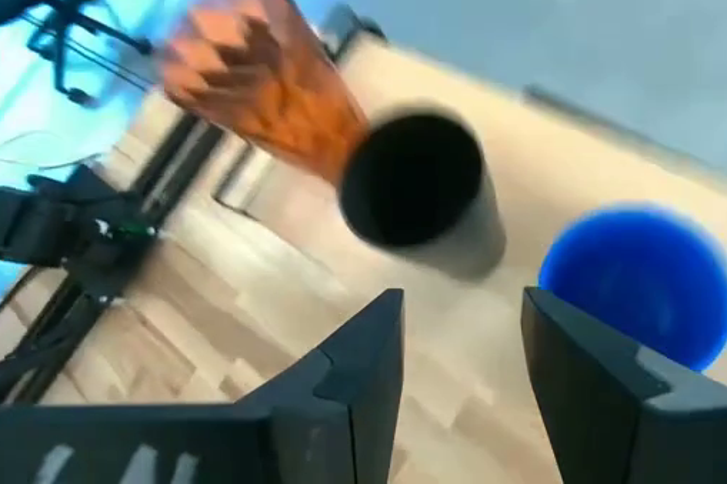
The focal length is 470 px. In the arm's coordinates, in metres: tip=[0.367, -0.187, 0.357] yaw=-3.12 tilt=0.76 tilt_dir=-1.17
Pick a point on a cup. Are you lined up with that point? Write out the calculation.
Cup: at (617, 284)
Spot straight below the gripper: (553, 360)
Offset right in the image: about 0.046 m
Offset up in the image: about 0.046 m
Image right, in the arm's axes = (cos(yaw), sin(yaw)) = (cos(-3.12), sin(-3.12)) = (-1.000, -0.022)
Image up, in the arm's axes = (-sin(yaw), cos(yaw)) = (0.022, -1.000)
Move = offset right * image right + offset up * image up = 0.046 * (-1.000, -0.022) + 0.046 * (0.022, -1.000) = (-0.045, -0.047) m
Goal = tip + move = (0.367, -0.187) + (-0.045, -0.047) = (0.322, -0.234) m
Length of the move = sqrt((-0.045)^2 + (-0.047)^2) = 0.065 m
Lined up (within 0.02 m)? 0.065 >= 0.02, so no
